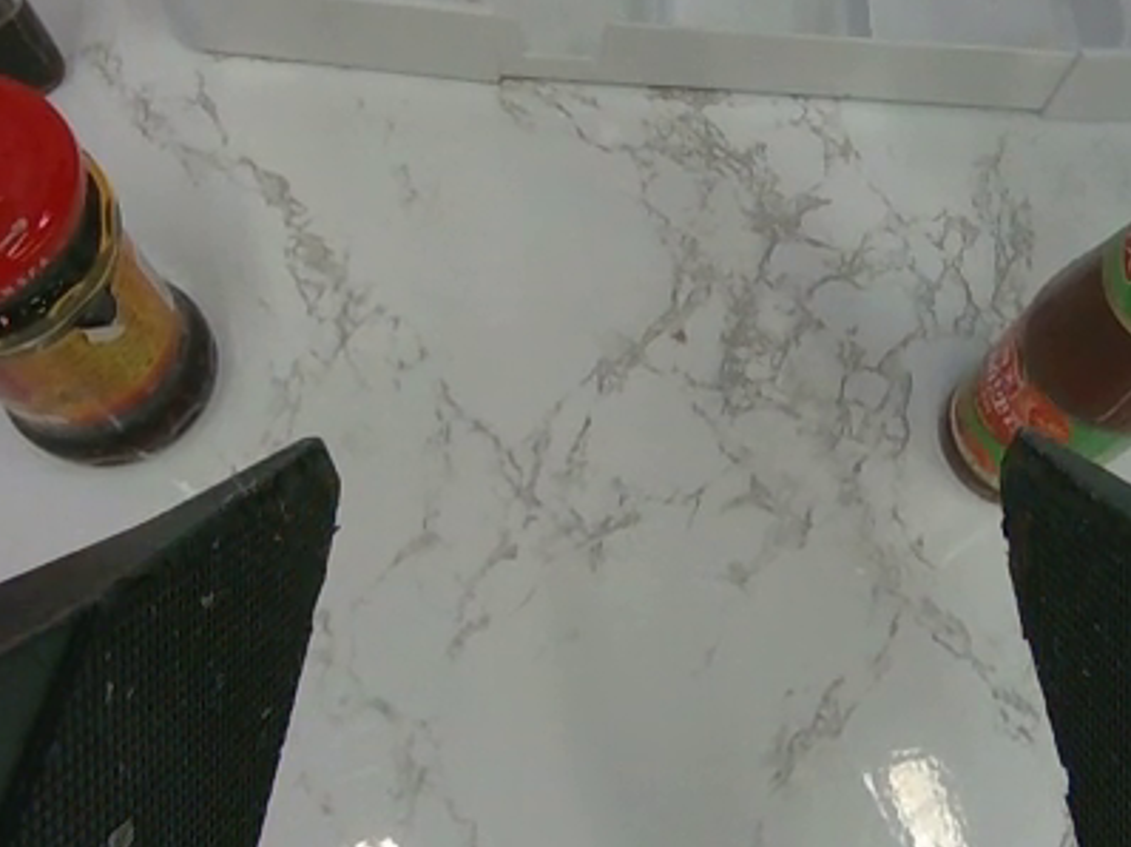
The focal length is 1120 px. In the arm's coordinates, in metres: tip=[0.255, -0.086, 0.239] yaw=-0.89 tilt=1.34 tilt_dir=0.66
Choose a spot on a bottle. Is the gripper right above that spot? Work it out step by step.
Bottle: at (1118, 348)
Where the gripper would land: (616, 694)
Gap right in the image ≈ 0.126 m
Gap up in the image ≈ 0.072 m
Image right, in the arm's axes = (cos(yaw), sin(yaw)) = (cos(-0.89), sin(-0.89)) = (0.629, -0.777)
Image up, in the arm's axes = (-sin(yaw), cos(yaw)) = (0.777, 0.629)
Move = gap right × image right + gap up × image up = 0.126 × (0.629, -0.777) + 0.072 × (0.777, 0.629) = (0.135, -0.053) m
New position = tip + move = (0.255, -0.086) + (0.135, -0.053) = (0.390, -0.139) m
Length of the move = √(0.135² + (-0.053)²) = 0.145 m
Lined up (within 0.02 m)? 0.145 ≥ 0.02, so no
